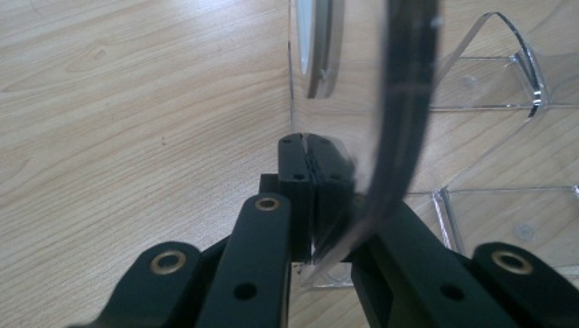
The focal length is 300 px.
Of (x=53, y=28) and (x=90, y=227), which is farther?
(x=53, y=28)

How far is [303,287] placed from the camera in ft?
0.46

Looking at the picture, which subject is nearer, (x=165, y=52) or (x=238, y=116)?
(x=238, y=116)

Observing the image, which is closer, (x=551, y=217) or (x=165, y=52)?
(x=551, y=217)

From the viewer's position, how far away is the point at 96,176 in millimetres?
165

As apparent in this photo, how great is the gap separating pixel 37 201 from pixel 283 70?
0.16 metres

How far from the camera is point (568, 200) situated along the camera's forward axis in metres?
0.16

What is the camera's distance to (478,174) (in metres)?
0.17

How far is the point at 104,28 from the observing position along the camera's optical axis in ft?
0.71

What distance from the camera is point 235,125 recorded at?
180 millimetres

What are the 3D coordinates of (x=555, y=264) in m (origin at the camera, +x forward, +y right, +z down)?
(0.147, 0.132, 0.050)

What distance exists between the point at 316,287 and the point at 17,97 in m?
0.22

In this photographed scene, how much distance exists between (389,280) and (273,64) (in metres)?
0.17

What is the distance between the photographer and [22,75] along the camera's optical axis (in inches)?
7.70

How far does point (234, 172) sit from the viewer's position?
16.7 centimetres

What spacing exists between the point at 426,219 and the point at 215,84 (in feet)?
0.49

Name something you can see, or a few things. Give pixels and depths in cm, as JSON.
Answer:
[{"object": "organizer", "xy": [492, 75], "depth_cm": 19.9}]

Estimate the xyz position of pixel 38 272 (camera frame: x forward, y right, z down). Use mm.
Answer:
(143, -122, 53)
